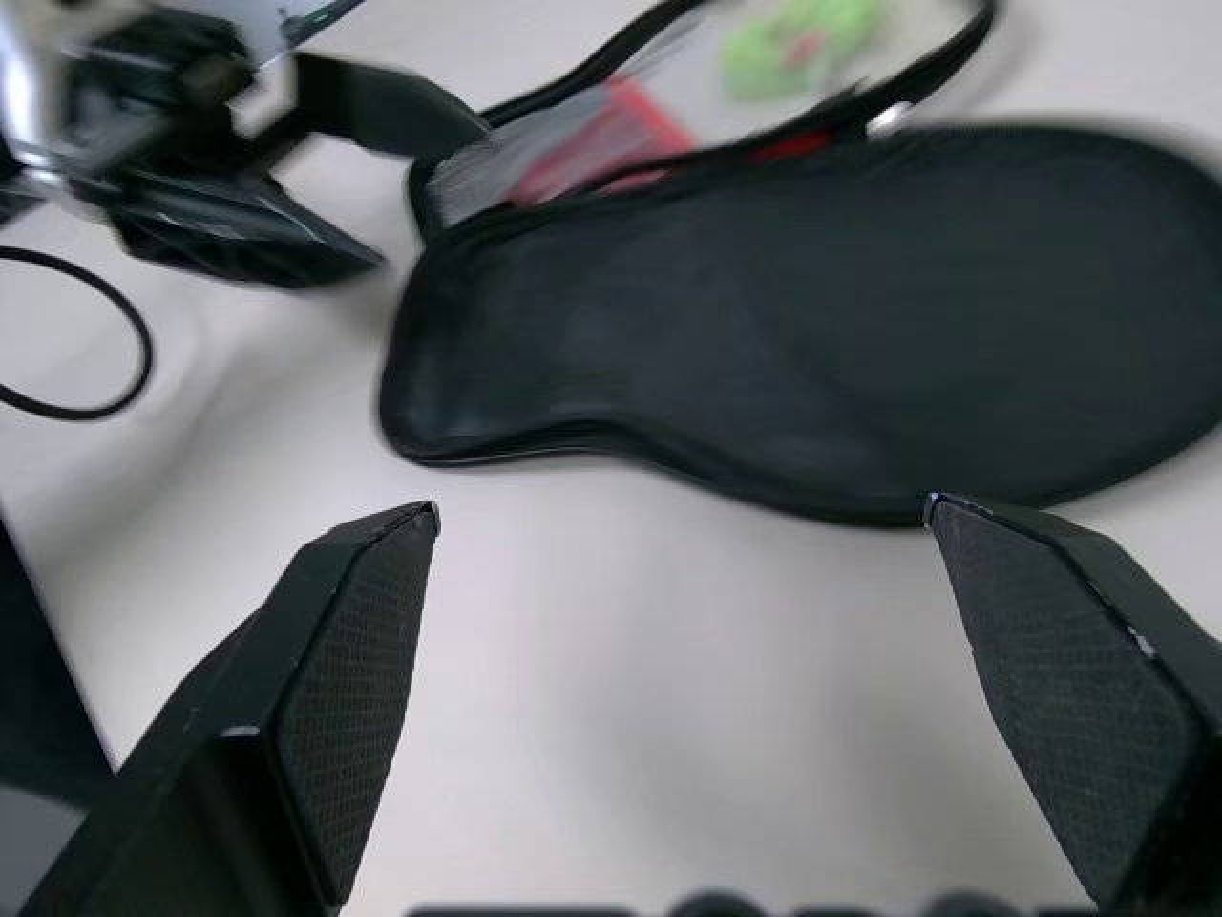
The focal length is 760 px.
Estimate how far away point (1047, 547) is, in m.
0.08
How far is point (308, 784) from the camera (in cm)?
6.3
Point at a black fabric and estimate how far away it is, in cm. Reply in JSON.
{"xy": [1104, 736], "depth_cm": 6.7}
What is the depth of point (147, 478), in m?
0.31
